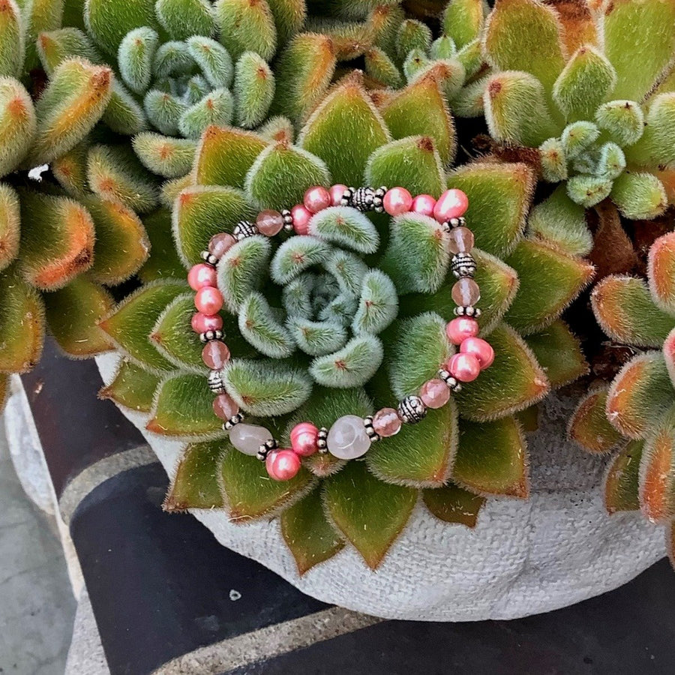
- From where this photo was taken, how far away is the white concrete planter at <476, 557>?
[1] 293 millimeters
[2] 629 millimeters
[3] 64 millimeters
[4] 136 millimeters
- [1] 293 millimeters
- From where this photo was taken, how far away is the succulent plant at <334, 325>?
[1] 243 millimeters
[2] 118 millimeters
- [1] 243 millimeters
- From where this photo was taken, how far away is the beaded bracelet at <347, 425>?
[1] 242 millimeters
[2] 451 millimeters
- [1] 242 millimeters
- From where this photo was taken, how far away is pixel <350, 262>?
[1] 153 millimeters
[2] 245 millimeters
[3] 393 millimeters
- [2] 245 millimeters
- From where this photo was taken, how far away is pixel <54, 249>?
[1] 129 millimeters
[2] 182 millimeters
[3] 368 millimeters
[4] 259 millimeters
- [4] 259 millimeters
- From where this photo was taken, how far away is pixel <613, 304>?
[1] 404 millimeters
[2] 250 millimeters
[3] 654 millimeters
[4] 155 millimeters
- [2] 250 millimeters
